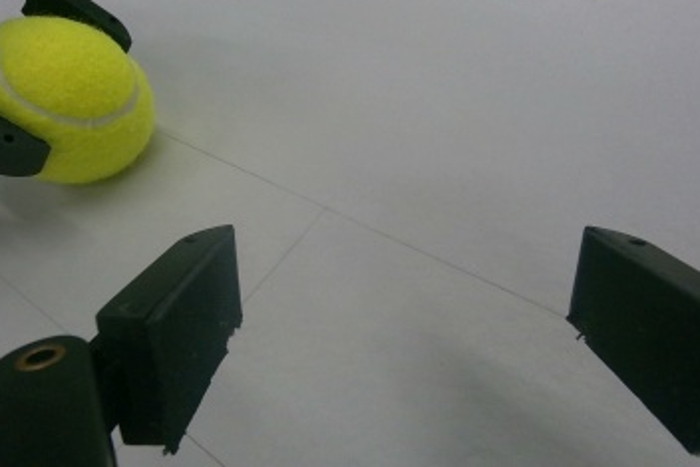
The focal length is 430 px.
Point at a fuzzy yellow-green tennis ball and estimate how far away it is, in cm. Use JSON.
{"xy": [48, 72], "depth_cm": 15.6}
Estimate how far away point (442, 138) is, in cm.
20.1
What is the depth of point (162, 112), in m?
0.23
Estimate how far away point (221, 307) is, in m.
0.09
